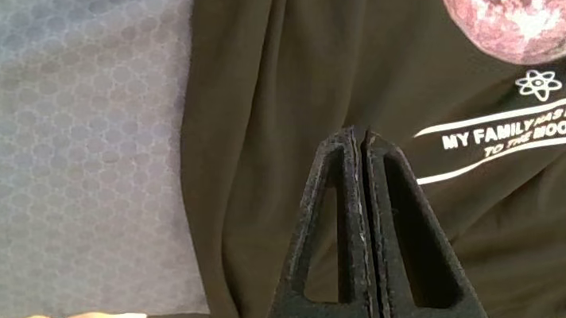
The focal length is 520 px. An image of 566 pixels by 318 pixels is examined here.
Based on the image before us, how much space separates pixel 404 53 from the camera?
0.233m

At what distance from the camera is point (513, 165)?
27.4 centimetres

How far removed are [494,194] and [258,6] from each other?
0.535 feet

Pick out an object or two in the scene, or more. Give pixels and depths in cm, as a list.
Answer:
- garment [296,29]: 21.2 cm

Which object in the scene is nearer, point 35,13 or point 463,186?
point 35,13

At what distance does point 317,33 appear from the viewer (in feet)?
0.705

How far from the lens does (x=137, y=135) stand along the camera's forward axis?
0.218 meters

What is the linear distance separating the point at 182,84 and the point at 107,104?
0.100 ft

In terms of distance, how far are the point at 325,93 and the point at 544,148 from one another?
140 mm

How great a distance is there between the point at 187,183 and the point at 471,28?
15.2cm

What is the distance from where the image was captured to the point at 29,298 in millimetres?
243

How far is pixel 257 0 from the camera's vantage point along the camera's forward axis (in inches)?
7.89

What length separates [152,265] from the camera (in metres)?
0.251

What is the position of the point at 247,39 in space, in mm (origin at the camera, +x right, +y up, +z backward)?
(-13, 47, -204)

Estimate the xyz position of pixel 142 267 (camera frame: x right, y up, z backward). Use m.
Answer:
(-0.066, -0.052, -0.250)

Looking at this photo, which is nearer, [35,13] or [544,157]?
[35,13]

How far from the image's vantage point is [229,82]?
0.684ft
